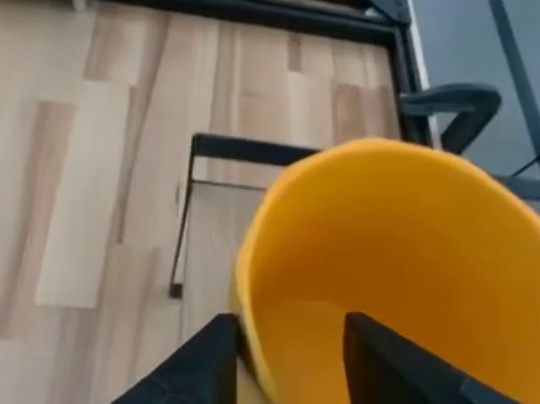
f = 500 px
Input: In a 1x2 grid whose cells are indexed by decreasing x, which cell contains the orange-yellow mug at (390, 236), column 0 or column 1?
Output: column 0
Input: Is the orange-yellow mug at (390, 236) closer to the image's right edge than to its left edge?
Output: yes
